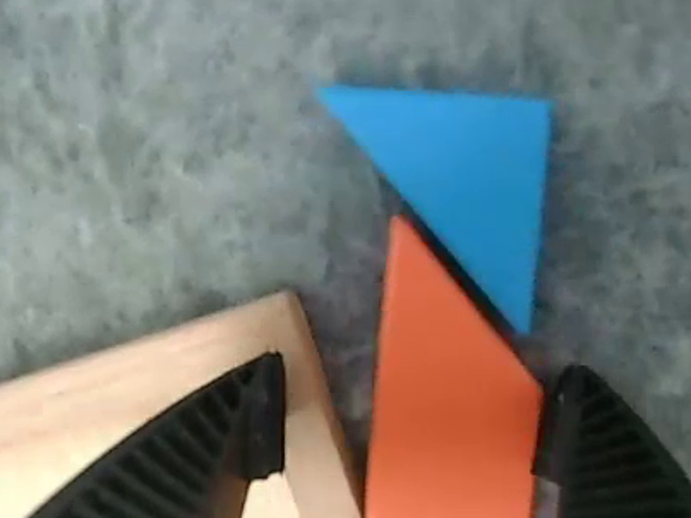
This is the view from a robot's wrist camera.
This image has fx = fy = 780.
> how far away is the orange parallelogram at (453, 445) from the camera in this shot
approx. 4.9 inches
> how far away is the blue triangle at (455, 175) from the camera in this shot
approx. 4.5 inches
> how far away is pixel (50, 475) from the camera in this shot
approx. 5.3 inches
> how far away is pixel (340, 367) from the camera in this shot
approx. 5.0 inches
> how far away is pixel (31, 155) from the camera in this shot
approx. 5.0 inches
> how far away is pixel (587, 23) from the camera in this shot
approx. 4.4 inches
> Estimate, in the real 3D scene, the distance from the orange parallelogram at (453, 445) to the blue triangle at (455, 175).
approx. 1.7 inches
